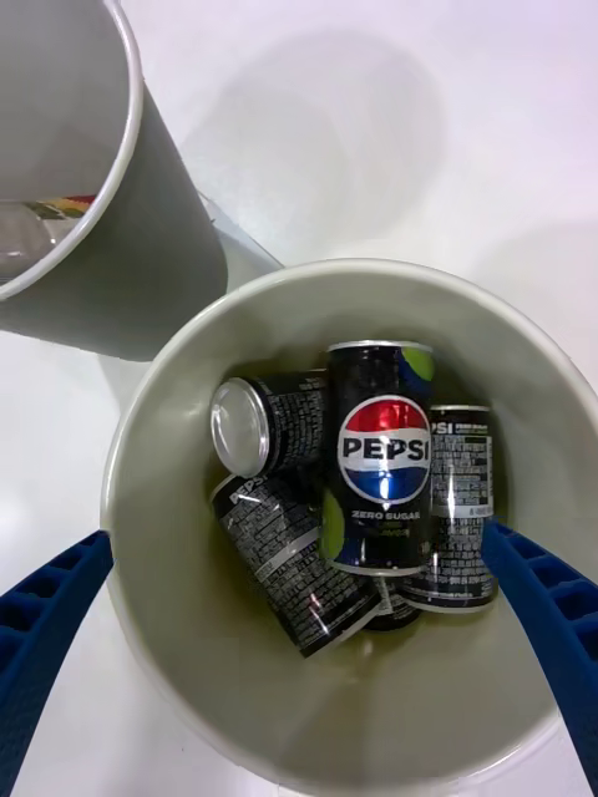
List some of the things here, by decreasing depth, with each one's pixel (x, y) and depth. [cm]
1. black Pepsi can: [395, 613], 28.9 cm
2. black Pepsi can: [269, 521], 26.4 cm
3. black Pepsi can: [456, 578], 24.2 cm
4. black Pepsi can: [270, 424], 23.9 cm
5. black Pepsi can: [376, 501], 22.7 cm

